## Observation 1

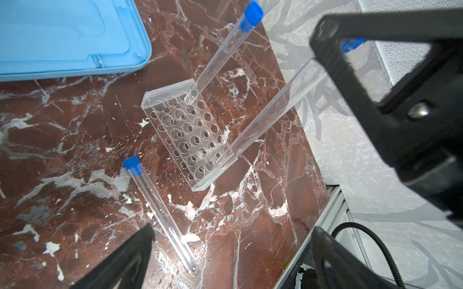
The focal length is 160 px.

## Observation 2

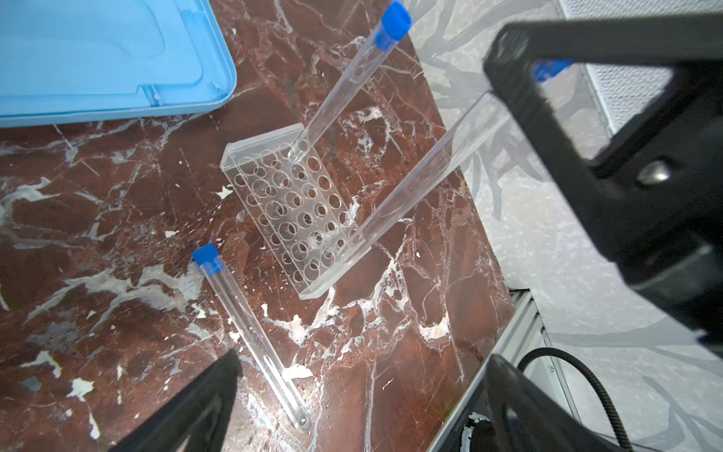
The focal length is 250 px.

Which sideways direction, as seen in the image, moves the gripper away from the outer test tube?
right
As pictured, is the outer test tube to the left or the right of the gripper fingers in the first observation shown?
left
